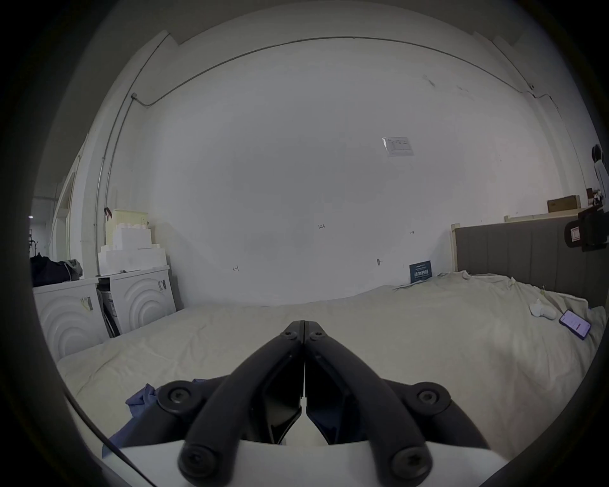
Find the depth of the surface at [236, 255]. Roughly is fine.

121 cm

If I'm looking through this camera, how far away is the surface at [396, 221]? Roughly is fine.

109 cm

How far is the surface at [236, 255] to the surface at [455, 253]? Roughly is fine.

155 cm

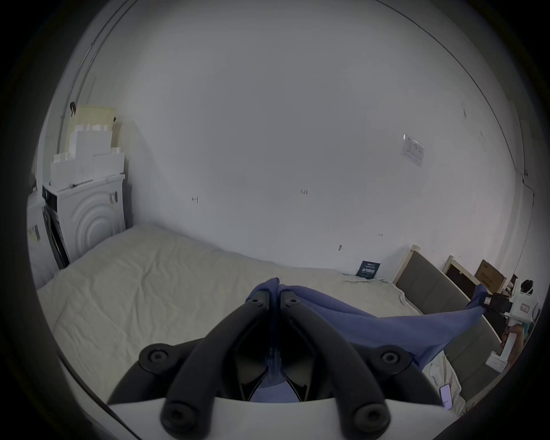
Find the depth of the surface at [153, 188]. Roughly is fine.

93 cm

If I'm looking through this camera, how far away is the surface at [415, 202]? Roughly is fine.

87 cm

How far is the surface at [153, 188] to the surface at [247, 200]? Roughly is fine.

71 cm

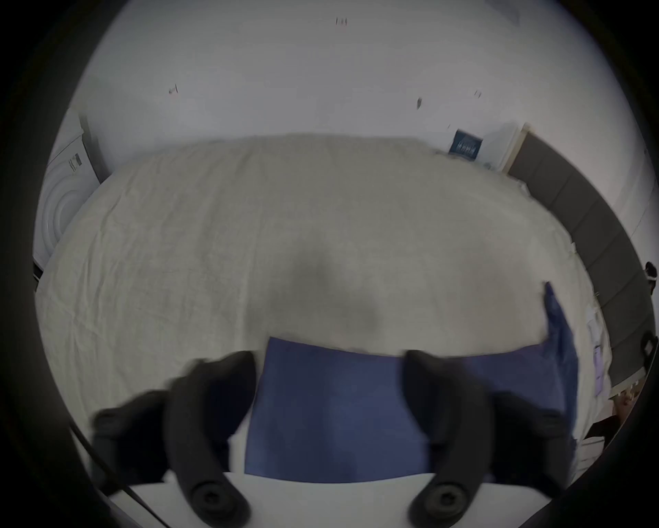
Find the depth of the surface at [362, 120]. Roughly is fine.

61 cm

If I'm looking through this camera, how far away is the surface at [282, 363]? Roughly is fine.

17 cm

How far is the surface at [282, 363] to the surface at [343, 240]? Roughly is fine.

17 cm

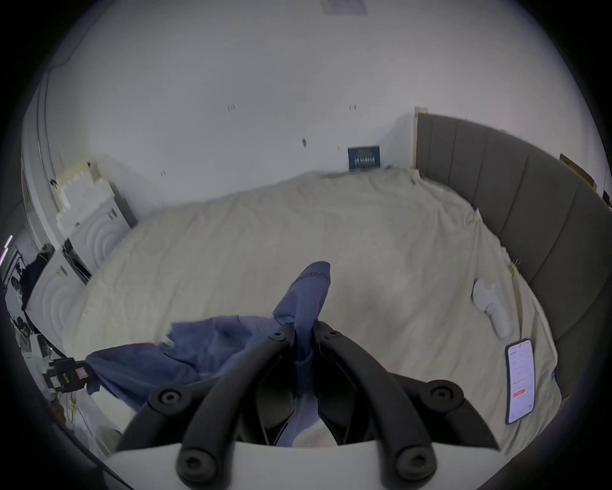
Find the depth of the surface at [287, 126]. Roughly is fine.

79 cm

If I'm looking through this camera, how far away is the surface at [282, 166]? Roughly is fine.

93 cm

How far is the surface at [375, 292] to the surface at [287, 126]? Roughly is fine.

87 cm

